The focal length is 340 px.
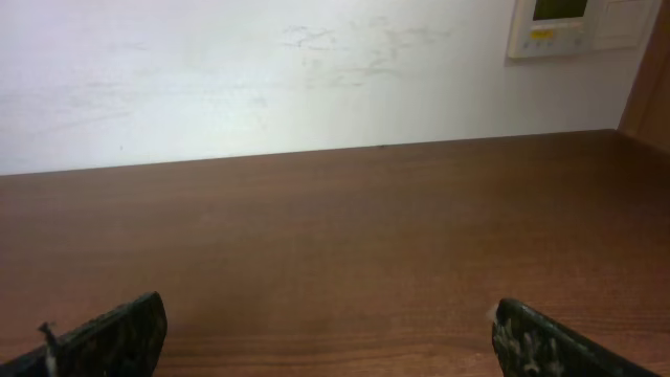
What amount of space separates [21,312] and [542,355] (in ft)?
1.452

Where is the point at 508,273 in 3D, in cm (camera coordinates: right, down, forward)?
(17.3, 8.5, 33.2)

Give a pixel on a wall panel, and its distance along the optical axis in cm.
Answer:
(571, 24), 53.3 cm

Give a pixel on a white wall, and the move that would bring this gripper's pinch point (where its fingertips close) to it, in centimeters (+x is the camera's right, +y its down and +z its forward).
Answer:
[313, 72], offset (-3.0, -22.4, 46.7)

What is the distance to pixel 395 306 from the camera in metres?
0.306

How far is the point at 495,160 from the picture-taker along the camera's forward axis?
1.805 ft

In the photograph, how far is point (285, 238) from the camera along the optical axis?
406 millimetres

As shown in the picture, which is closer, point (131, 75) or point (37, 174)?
point (131, 75)

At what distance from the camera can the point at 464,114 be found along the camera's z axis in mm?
609

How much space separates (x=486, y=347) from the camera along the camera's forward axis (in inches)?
10.45

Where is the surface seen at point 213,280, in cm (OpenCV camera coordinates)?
(-12.3, 9.6, 35.2)

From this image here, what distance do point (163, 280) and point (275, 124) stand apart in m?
0.331

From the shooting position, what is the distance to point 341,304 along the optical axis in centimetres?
31.3

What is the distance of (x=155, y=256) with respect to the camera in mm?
393

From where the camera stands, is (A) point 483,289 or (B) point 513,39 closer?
(A) point 483,289

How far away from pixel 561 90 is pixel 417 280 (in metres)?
0.493

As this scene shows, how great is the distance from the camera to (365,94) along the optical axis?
583mm

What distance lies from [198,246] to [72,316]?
0.132 m

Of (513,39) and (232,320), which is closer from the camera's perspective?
(232,320)
